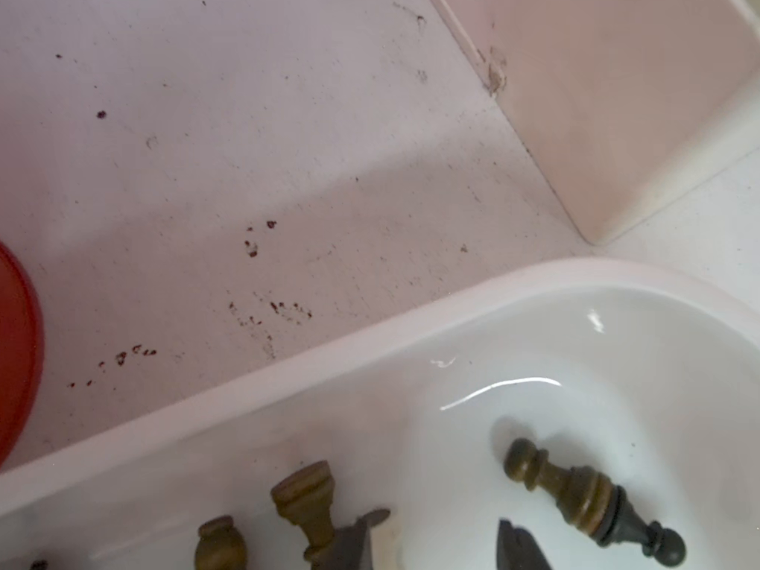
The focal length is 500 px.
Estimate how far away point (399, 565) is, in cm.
13.6
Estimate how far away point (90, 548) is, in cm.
13.1
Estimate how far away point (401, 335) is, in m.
0.090
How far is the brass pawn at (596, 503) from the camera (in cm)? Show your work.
Physical size ≈ 1.5 cm
Edges: (577, 530), (612, 481)
Apparent size = √((612 − 577)² + (530 − 481)²) = 60 px
Depth = focal length × physical size ÷ apparent size = 500 × 1.5 ÷ 60 = 12.5 cm
